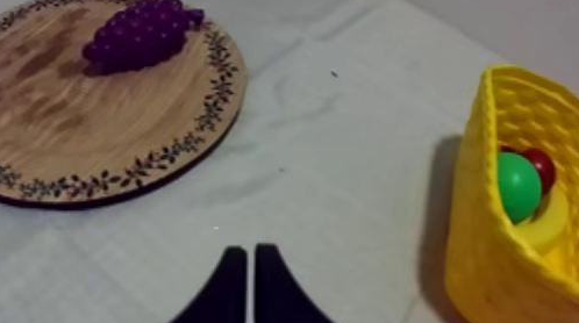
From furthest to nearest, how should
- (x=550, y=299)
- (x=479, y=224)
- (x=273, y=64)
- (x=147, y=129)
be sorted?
(x=273, y=64), (x=147, y=129), (x=479, y=224), (x=550, y=299)

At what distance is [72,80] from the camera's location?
1.239ft

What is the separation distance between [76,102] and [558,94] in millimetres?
437

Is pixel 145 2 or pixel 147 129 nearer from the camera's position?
pixel 147 129

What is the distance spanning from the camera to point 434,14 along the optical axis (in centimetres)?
62.9

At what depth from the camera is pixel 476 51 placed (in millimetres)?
586

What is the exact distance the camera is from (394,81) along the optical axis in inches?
19.00

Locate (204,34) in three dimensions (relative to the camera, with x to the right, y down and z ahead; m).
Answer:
(-0.088, -0.132, 0.450)

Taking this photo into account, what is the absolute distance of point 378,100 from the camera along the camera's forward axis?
454mm

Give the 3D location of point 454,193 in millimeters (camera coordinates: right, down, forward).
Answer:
(137, 27, 358)

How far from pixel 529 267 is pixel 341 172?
0.185 metres

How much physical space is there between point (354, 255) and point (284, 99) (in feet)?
0.550

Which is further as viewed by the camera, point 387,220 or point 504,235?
point 387,220

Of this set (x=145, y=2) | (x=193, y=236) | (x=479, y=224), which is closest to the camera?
(x=479, y=224)

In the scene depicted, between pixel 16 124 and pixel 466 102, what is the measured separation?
0.465 metres

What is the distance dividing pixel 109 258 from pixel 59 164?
0.292ft

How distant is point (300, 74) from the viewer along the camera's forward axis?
453 mm

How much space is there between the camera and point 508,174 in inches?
13.49

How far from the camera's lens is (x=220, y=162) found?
35.4 centimetres

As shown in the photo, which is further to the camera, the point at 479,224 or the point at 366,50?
the point at 366,50

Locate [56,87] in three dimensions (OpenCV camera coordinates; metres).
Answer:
(-0.211, -0.067, 0.367)

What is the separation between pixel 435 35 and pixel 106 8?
42.7cm

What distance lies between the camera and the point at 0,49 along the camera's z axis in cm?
38.3
